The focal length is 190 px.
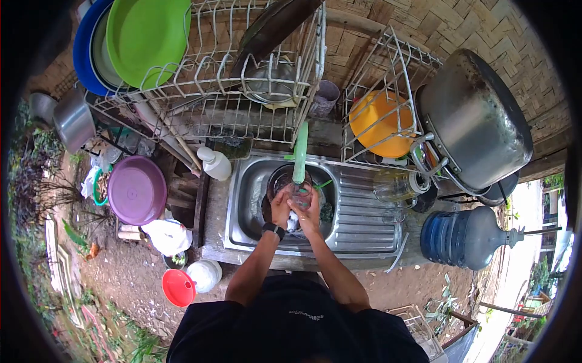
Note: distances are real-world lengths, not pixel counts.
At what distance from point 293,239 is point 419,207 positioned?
0.60m

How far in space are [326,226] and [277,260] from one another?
0.24 meters

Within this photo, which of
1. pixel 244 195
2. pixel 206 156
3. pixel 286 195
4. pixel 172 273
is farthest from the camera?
pixel 172 273

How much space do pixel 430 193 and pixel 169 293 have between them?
5.200 ft

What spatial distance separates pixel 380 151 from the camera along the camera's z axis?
1.503 feet

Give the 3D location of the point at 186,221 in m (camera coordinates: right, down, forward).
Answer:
(-0.816, 0.270, 1.231)

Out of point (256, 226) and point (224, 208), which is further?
point (256, 226)

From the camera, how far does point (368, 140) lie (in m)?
0.44

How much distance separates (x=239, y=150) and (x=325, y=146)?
354 millimetres

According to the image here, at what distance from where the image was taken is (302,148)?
0.42 meters

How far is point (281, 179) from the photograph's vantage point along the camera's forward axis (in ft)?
2.29

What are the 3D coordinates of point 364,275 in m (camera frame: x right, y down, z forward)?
(0.660, 0.830, 1.507)

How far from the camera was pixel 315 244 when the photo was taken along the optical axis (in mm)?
496

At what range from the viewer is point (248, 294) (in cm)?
35.5

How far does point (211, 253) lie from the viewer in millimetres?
653

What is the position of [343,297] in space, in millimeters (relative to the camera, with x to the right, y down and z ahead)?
(123, 275, 389)

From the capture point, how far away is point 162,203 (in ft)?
2.81

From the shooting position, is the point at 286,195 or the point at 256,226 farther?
the point at 256,226

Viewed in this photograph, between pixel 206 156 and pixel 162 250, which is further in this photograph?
pixel 162 250

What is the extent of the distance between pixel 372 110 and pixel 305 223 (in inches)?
13.86

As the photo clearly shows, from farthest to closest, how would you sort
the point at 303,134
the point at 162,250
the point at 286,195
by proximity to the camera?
1. the point at 162,250
2. the point at 286,195
3. the point at 303,134

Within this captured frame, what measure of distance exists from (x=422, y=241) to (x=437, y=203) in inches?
9.46

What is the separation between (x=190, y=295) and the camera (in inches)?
38.32
